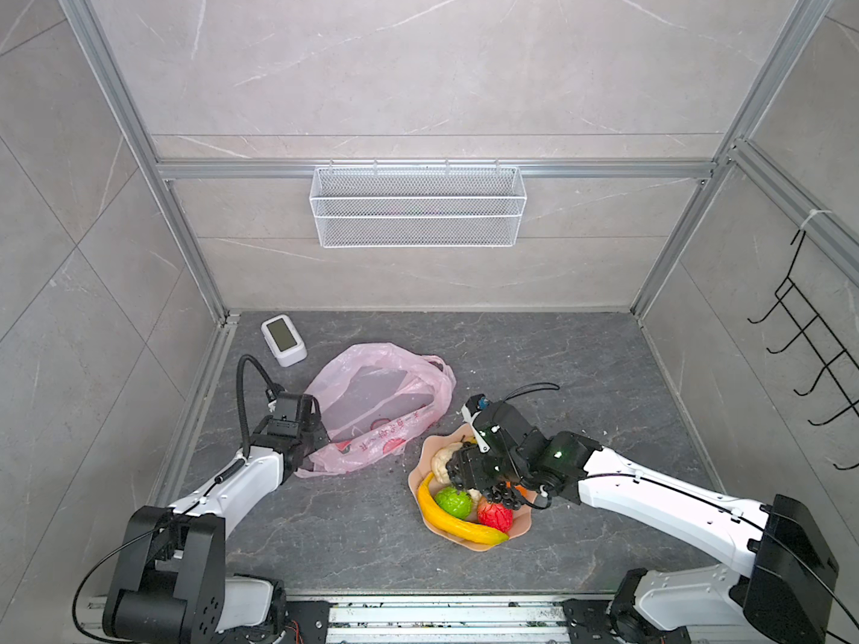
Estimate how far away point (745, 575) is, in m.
0.442
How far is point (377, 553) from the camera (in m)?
0.829
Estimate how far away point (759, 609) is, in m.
0.437
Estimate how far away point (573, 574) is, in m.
0.807
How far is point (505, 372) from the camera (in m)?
1.094
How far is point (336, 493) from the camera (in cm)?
90.5
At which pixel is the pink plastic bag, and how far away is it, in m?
(374, 399), 1.045 m
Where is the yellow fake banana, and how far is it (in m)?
(454, 524), 0.780 m
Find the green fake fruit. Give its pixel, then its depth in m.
(459, 503), 0.807 m
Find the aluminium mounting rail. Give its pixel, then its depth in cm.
(715, 623), 53.8 cm
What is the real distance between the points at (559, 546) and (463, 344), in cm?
52.3
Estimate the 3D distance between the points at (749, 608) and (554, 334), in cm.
79.9
